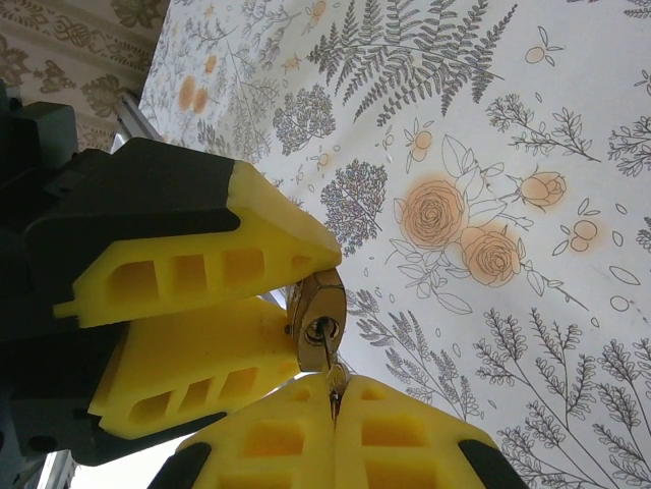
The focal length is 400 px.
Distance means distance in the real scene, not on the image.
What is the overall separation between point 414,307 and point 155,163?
16.4 centimetres

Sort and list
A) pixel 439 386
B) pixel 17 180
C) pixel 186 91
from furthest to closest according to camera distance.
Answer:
pixel 186 91 > pixel 439 386 > pixel 17 180

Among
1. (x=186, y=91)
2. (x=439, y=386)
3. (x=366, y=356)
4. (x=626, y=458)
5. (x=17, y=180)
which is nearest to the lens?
(x=17, y=180)

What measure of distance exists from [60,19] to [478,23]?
57.7cm

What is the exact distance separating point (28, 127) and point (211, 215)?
5.5 centimetres

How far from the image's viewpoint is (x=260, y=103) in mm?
349

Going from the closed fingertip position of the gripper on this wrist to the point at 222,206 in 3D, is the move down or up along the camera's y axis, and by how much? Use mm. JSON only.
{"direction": "up", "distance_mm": 44}

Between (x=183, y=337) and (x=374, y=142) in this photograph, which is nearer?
(x=183, y=337)

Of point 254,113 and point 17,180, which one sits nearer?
point 17,180

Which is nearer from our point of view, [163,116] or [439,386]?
[439,386]

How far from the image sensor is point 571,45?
0.582 feet

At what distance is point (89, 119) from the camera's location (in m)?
0.614

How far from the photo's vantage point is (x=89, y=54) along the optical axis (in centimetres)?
56.9

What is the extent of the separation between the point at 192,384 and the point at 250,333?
0.021m

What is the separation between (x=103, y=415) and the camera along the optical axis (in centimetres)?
9.2

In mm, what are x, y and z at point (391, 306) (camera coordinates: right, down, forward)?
(37, 36, 235)

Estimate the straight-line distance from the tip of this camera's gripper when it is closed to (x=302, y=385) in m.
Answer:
0.013

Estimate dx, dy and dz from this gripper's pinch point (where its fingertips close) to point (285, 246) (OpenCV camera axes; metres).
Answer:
(-0.012, -0.035, 0.004)

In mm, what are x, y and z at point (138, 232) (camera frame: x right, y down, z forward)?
(-37, -2, 77)

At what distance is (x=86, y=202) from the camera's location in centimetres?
7.6

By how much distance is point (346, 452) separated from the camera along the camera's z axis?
6.1 centimetres

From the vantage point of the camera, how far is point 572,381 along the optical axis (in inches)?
6.56

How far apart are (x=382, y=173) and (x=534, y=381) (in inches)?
5.50

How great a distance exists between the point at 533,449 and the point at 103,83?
2.274 ft

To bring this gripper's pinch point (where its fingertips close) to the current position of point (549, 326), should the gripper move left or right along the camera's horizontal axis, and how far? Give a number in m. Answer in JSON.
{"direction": "right", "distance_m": 0.097}

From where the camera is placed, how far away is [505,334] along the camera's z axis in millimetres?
188

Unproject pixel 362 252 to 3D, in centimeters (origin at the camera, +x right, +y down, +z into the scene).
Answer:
(2.2, 0.5, 25.4)
